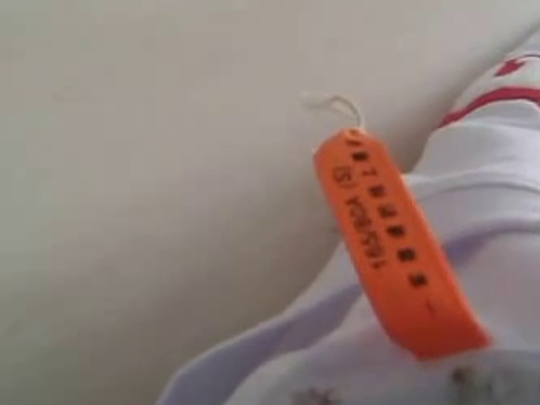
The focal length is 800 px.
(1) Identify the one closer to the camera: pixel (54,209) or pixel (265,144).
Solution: Pixel (54,209)
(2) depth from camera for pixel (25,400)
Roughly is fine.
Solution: Around 230 mm
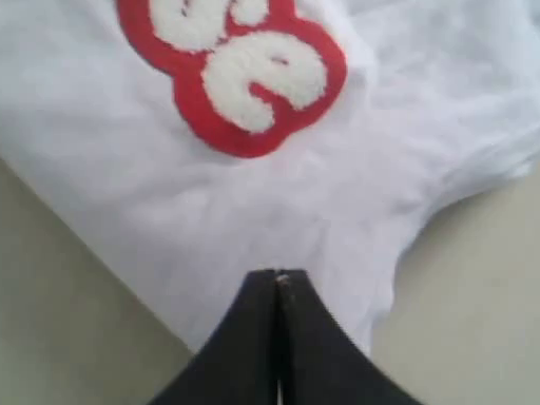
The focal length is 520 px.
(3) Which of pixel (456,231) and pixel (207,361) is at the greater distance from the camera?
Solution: Pixel (456,231)
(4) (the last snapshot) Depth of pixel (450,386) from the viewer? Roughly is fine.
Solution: Around 247 mm
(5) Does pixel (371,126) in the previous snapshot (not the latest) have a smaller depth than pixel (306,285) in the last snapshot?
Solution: No
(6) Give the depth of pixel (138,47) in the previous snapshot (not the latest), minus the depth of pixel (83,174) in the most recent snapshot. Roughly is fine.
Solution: 104 mm
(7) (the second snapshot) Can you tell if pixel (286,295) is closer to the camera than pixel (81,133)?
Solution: Yes
